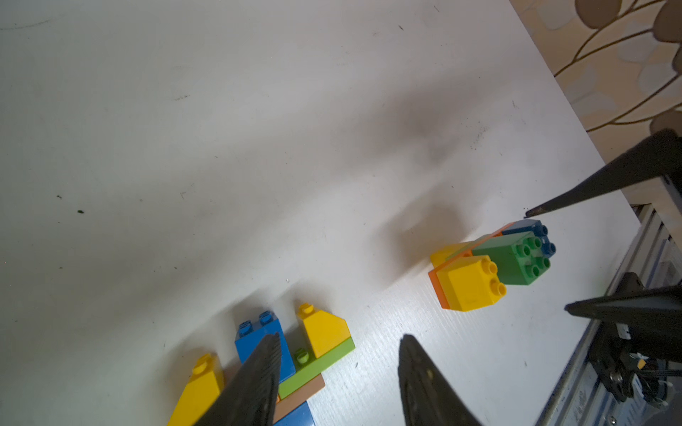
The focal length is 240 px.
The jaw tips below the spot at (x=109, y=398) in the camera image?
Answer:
No.
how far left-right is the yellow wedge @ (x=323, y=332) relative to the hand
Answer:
1.3 centimeters to the left.
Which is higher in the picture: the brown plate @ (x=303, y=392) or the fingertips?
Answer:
The fingertips.
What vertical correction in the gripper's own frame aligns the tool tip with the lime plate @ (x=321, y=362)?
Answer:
8.6 centimeters down.
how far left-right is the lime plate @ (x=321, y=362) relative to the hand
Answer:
1.4 centimeters to the left.
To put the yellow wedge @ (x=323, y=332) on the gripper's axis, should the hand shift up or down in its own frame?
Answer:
Down.
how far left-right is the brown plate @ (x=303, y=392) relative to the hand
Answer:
2.7 centimeters to the left.
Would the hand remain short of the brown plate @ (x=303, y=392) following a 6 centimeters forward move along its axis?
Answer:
No.
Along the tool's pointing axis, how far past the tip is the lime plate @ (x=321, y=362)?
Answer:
4.9 centimeters.
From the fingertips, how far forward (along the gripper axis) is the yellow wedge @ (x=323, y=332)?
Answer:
6.3 centimeters.
